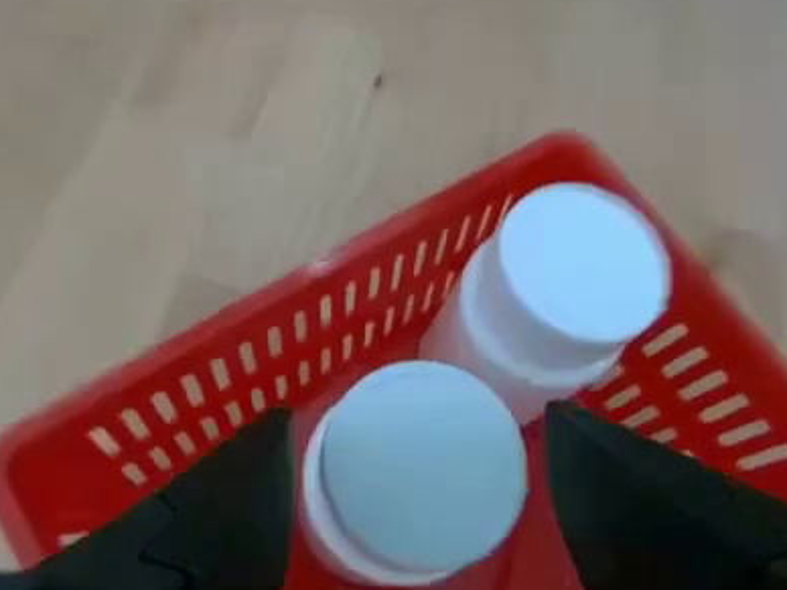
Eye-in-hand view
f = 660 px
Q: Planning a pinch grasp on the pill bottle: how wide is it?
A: 35mm wide.
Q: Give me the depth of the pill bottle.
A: About 110mm from the camera.
